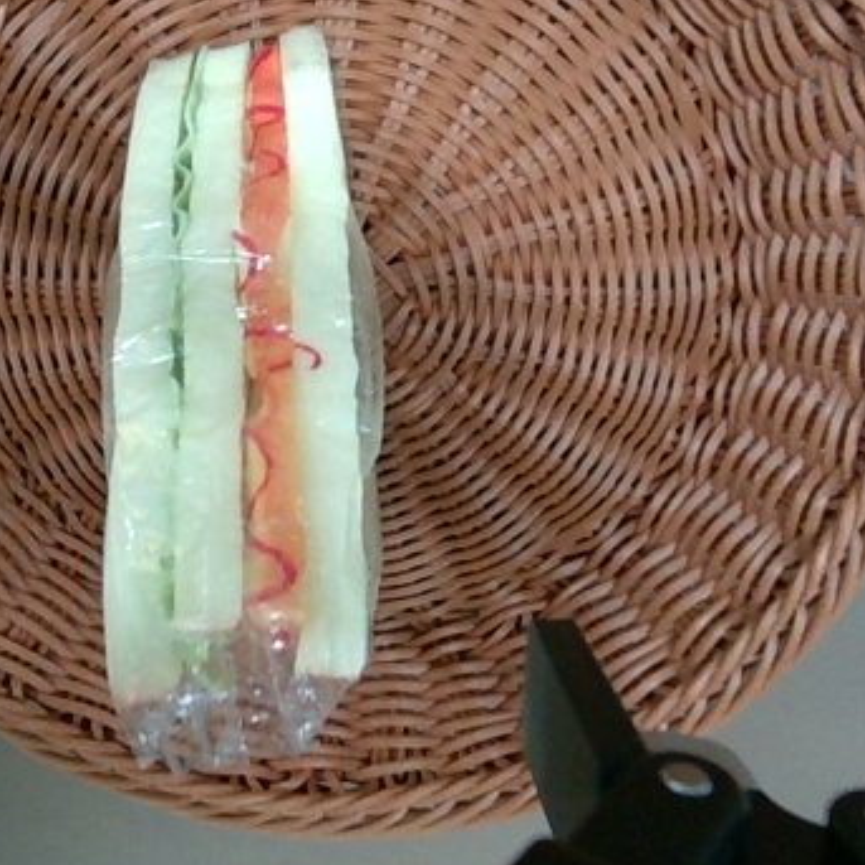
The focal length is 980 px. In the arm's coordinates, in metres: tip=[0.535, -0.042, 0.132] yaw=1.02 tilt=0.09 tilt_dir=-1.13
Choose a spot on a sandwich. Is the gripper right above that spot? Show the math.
Sandwich: pixel (240, 371)
Where the gripper would land: (250, 604)
Offset right in the image ≈ -0.004 m
Offset up in the image ≈ 0.034 m
Image right, in the arm's axes = (cos(yaw), sin(yaw)) = (cos(1.02), sin(1.02)) = (0.523, 0.852)
Image up, in the arm's axes = (-sin(yaw), cos(yaw)) = (-0.852, 0.523)
Move = offset right * image right + offset up * image up = -0.004 * (0.523, 0.852) + 0.034 * (-0.852, 0.523) = (-0.031, 0.014) m
Target = tip + move = (0.535, -0.042) + (-0.031, 0.014) = (0.504, -0.028) m
Distance to move = sqrt((-0.031)^2 + 0.014^2) = 0.034 m
Lined up (within 0.02 m)? 0.034 >= 0.02, so no
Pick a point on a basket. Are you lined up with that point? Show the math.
Basket: pixel (689, 208)
Where the gripper would land: (250, 604)
Offset right in the image ≈ 0.106 m
Offset up in the image ≈ 0.055 m
Image right, in the arm's axes = (cos(yaw), sin(yaw)) = (cos(1.02), sin(1.02)) = (0.523, 0.852)
Image up, in the arm's axes = (-sin(yaw), cos(yaw)) = (-0.852, 0.523)
Move = offset right * image right + offset up * image up = 0.106 * (0.523, 0.852) + 0.055 * (-0.852, 0.523) = (0.009, 0.119) m
Target = tip + move = (0.535, -0.042) + (0.009, 0.119) = (0.544, 0.077) m
Distance to move = sqrt(0.009^2 + 0.119^2) = 0.119 m
Lined up (within 0.02 m)? 0.119 >= 0.02, so no
